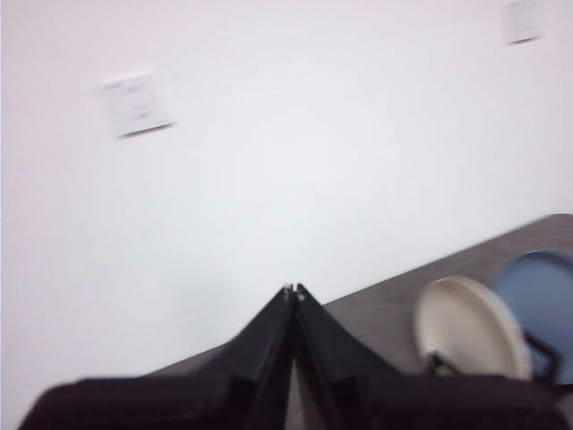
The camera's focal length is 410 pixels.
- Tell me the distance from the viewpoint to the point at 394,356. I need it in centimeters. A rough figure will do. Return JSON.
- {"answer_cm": 75}
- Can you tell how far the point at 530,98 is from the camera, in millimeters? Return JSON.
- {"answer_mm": 1008}
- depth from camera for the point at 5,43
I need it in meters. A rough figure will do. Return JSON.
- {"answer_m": 0.63}
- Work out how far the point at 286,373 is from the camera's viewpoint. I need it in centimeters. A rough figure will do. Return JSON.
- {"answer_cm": 11}
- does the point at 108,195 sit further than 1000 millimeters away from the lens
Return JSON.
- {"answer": false}
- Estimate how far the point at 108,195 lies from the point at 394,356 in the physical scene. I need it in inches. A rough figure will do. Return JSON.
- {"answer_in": 23}
